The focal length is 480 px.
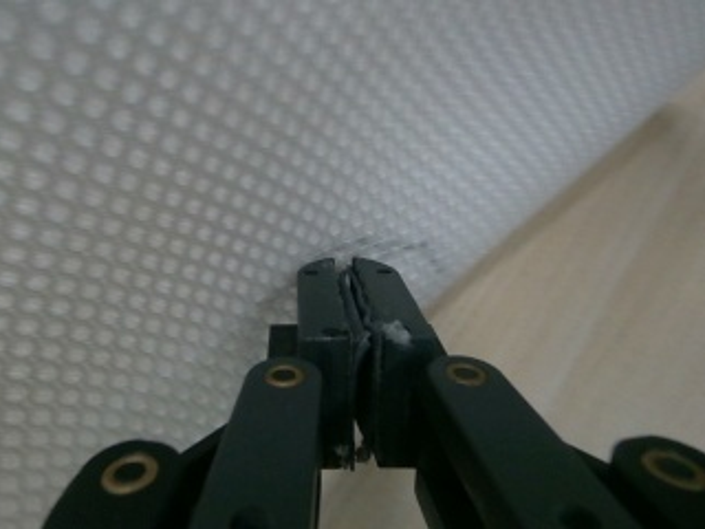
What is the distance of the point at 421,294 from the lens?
119mm

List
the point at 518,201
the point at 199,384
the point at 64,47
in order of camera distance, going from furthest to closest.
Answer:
the point at 518,201, the point at 199,384, the point at 64,47

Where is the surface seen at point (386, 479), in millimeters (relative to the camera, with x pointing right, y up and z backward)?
(8, -52, -116)

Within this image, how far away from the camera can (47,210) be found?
0.078 metres

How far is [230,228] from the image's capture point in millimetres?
83

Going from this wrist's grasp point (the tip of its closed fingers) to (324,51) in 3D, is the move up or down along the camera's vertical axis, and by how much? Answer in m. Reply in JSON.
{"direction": "up", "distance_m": 0.042}

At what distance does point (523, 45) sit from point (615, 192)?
8.0cm

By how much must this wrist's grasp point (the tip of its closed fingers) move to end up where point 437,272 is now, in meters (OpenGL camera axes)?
(0.022, 0.006, -0.008)

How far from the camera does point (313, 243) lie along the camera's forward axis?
0.315ft

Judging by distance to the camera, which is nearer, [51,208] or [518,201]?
[51,208]

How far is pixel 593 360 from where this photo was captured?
134 millimetres

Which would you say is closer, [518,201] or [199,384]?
[199,384]

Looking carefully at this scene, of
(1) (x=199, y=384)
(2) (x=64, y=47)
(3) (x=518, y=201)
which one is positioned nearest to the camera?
(2) (x=64, y=47)

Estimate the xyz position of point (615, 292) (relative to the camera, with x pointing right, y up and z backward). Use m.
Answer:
(0.074, -0.008, -0.143)

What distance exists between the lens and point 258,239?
8.7 centimetres

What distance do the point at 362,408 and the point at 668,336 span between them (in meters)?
0.103

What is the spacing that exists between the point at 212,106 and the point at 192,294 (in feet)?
0.108

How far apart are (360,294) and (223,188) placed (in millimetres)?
31

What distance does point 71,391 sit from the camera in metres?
0.093

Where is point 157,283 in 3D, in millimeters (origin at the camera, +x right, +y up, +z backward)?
(-33, -3, -79)

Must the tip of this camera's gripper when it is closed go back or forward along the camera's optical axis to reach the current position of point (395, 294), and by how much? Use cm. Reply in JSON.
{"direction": "back", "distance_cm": 2.9}

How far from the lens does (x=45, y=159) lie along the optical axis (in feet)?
0.249

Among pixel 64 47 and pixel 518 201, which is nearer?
pixel 64 47

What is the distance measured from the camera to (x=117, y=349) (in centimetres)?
8.1

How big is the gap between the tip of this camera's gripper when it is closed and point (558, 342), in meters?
0.062

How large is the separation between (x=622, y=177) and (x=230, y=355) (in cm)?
13.8

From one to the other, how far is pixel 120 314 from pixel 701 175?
0.178 metres
